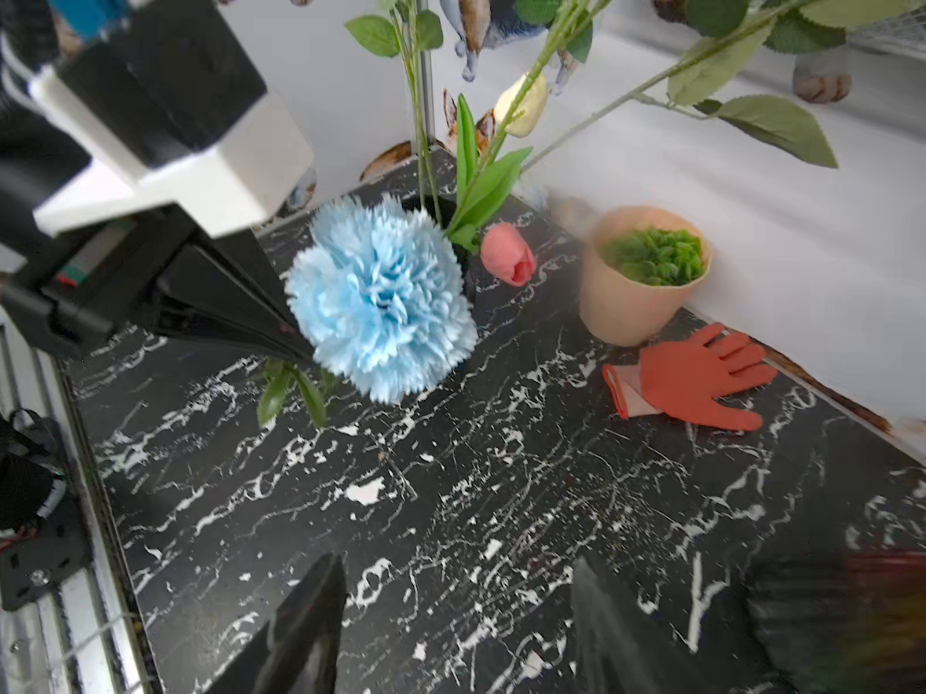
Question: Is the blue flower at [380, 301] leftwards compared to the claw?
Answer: Yes

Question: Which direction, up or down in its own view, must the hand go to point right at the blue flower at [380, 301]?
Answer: Up

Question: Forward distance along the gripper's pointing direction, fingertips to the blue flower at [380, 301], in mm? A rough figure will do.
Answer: Approximately 53mm

